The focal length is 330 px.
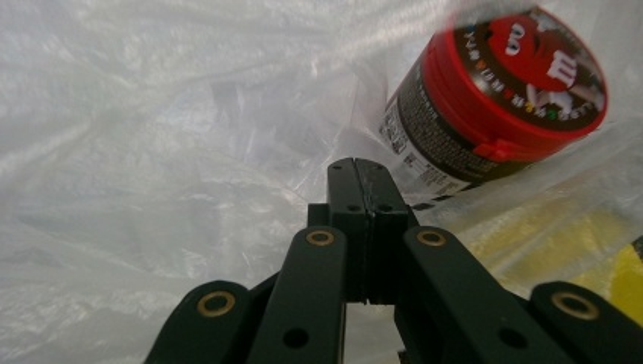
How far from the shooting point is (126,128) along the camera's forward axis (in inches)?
6.44

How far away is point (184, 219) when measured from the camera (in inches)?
5.99

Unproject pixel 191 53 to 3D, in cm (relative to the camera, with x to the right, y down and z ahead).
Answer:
(-7.3, -7.2, 18.4)

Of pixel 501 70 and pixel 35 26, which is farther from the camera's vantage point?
pixel 35 26

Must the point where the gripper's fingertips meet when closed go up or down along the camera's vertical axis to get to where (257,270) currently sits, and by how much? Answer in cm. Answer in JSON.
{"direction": "down", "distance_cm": 3.1}

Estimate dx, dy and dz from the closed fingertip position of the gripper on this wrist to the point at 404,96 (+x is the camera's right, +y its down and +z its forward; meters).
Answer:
(0.025, -0.043, 0.024)

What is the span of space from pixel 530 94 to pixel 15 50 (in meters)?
0.235

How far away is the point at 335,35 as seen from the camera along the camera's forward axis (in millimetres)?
205

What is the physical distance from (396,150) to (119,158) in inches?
5.18

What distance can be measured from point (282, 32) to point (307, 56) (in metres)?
0.023

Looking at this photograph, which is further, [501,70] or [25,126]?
[25,126]

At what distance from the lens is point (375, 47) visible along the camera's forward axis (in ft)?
0.675

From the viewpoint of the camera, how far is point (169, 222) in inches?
5.94

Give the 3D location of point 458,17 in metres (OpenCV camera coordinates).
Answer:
(0.049, -0.059, 0.117)

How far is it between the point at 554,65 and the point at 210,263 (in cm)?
15.1

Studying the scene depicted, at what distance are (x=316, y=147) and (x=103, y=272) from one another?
0.370 ft

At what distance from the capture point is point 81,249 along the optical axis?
0.461 ft

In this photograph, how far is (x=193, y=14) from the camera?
0.635 feet

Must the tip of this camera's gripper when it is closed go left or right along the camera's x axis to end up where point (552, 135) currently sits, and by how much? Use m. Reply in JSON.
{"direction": "right", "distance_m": 0.064}

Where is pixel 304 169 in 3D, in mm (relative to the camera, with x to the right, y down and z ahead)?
(-9, -7, 172)

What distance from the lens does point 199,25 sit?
0.192m

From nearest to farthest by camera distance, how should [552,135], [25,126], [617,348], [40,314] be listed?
[617,348]
[552,135]
[40,314]
[25,126]

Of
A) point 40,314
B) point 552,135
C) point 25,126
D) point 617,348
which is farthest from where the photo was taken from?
point 25,126

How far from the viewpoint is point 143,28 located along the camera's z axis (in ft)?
0.604

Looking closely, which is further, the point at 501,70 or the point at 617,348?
the point at 501,70

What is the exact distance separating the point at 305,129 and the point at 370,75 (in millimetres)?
54

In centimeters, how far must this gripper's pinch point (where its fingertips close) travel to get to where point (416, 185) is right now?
5.1
